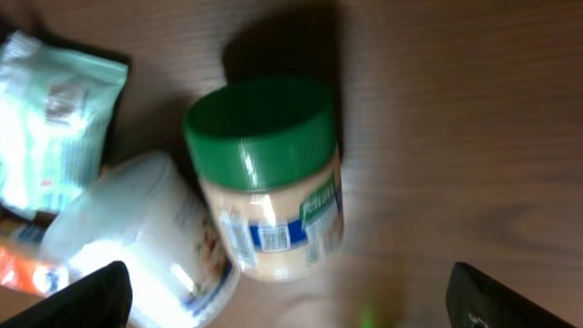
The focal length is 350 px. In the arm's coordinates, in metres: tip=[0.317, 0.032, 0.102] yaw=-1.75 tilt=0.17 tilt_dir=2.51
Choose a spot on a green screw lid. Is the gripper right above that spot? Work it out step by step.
Green screw lid: pixel (260, 134)
Spot straight below the gripper: (295, 178)
Offset right in the image: about -0.013 m
Offset up in the image: about 0.018 m
Image right, in the arm's axes = (cos(yaw), sin(yaw)) = (cos(-1.75), sin(-1.75)) = (-0.178, -0.984)
Image up, in the arm's axes = (-sin(yaw), cos(yaw)) = (0.984, -0.178)
Move = offset right * image right + offset up * image up = -0.013 * (-0.178, -0.984) + 0.018 * (0.984, -0.178) = (0.020, 0.010) m
Goal = tip + move = (0.317, 0.032) + (0.020, 0.010) = (0.337, 0.042) m
Length of the move = sqrt(0.020^2 + 0.010^2) = 0.022 m
Lined up (within 0.02 m)? 0.022 >= 0.02, so no
